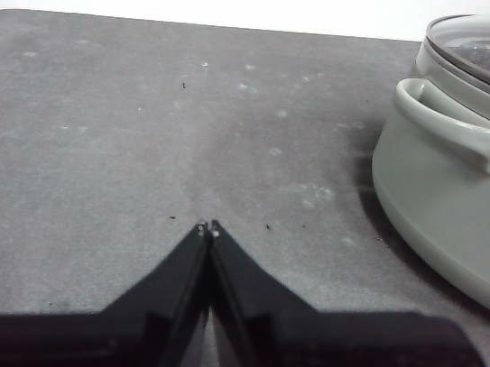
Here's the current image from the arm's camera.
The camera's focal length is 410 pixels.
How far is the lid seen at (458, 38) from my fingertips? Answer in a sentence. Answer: The lid seen at (458, 38) sits 11.3 inches from the gripper's fingertips.
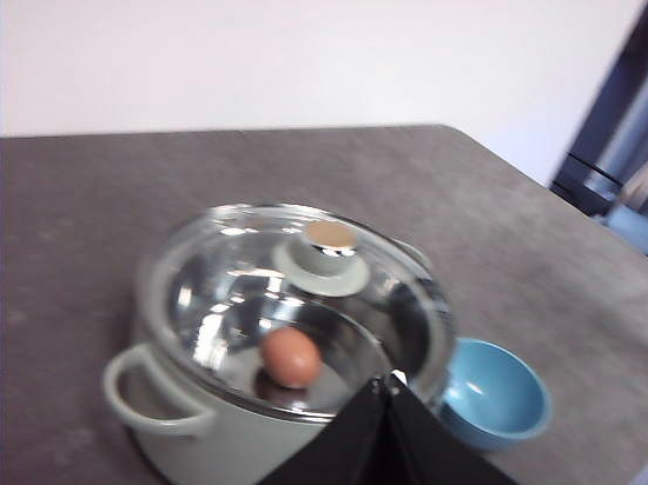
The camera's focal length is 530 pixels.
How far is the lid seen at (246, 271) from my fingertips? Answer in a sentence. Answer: The lid seen at (246, 271) sits 13.9 inches from the gripper's fingertips.
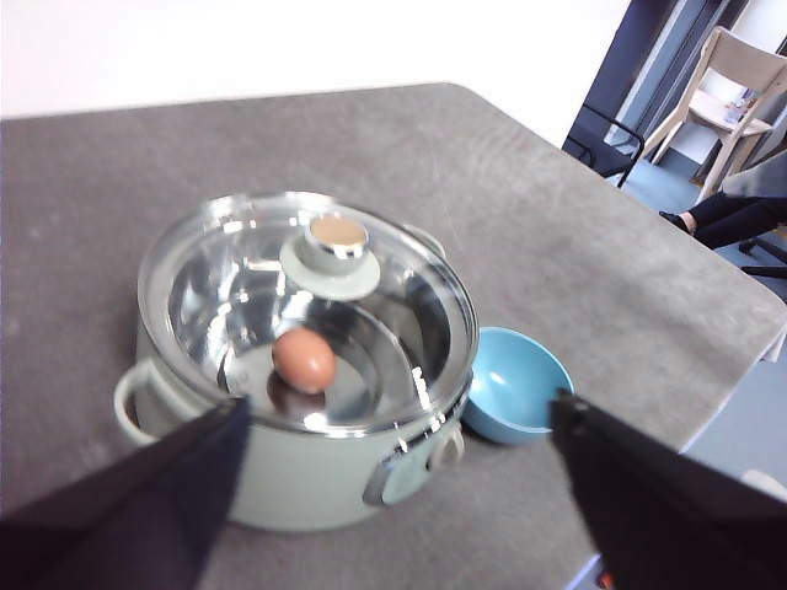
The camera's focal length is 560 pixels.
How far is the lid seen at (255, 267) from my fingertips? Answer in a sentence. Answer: The lid seen at (255, 267) sits 13.8 inches from the gripper's fingertips.
